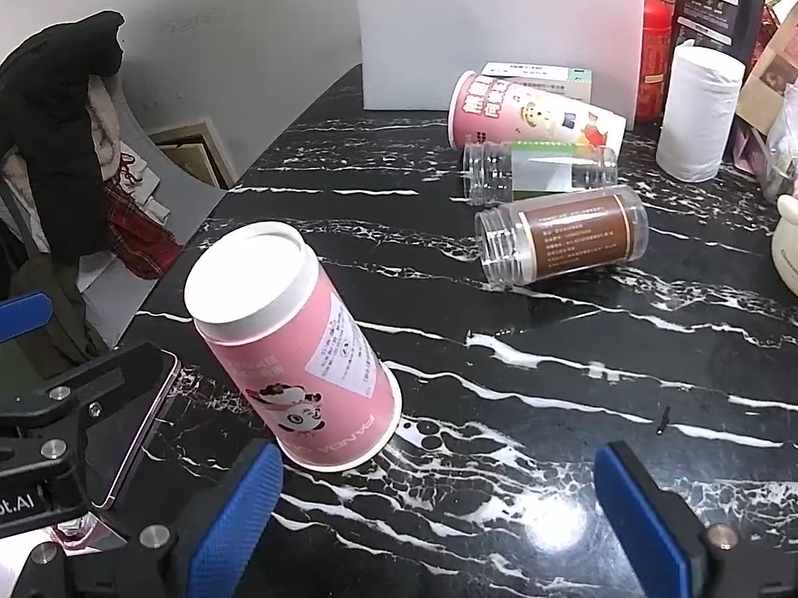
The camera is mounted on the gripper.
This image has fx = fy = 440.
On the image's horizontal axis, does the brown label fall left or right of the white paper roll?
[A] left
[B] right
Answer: [A] left
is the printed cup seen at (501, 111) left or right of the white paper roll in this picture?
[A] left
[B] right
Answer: [A] left
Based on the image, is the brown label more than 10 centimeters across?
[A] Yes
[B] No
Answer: [B] No
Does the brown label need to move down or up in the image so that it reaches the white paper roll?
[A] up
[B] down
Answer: [A] up
